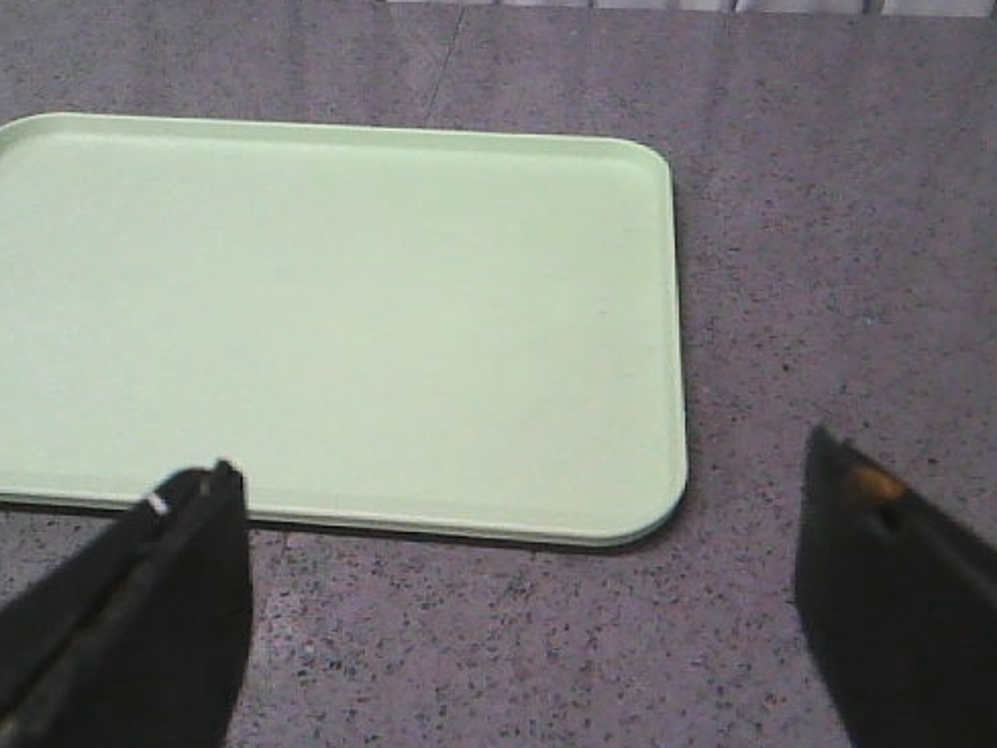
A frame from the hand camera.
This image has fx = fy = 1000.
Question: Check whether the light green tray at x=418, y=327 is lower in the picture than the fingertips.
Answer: no

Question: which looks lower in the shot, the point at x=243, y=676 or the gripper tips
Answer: the point at x=243, y=676

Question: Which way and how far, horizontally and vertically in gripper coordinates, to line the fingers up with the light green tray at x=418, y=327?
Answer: left by 4.0 cm; down by 11.3 cm

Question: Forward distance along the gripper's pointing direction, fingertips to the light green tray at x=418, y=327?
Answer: approximately 30.6 cm

